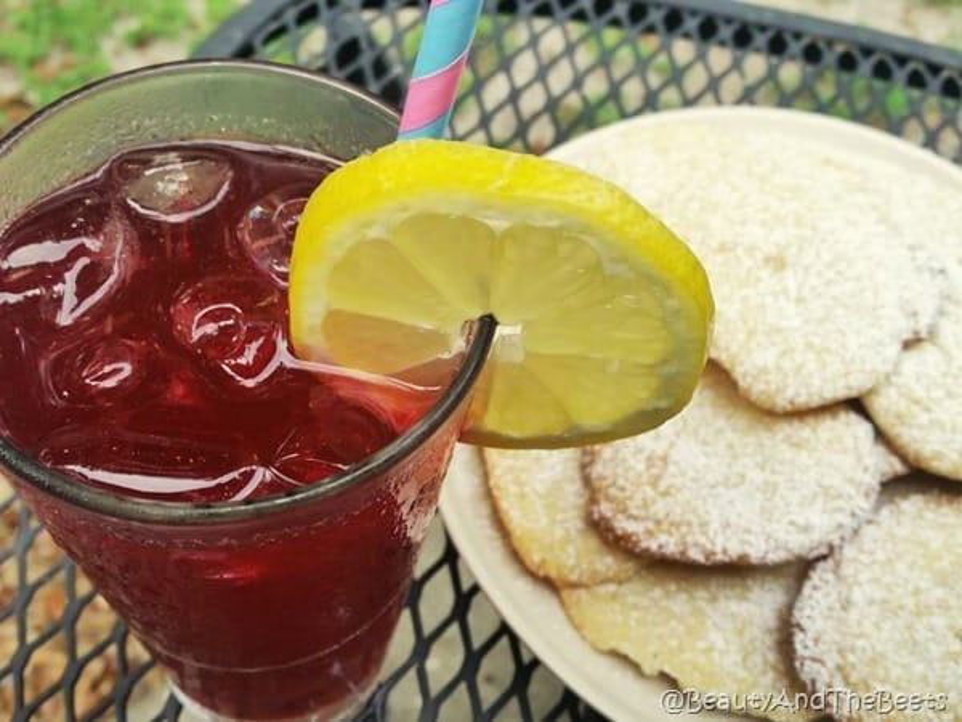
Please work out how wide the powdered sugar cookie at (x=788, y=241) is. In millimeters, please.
Around 67mm, I'd say.
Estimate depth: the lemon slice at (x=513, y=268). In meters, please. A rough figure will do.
0.27m or so.
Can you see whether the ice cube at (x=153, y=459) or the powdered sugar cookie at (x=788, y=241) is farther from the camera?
the powdered sugar cookie
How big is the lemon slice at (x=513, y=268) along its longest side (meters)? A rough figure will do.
Approximately 0.06m.
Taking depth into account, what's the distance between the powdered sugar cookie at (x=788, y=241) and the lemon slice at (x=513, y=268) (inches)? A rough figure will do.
approx 4in
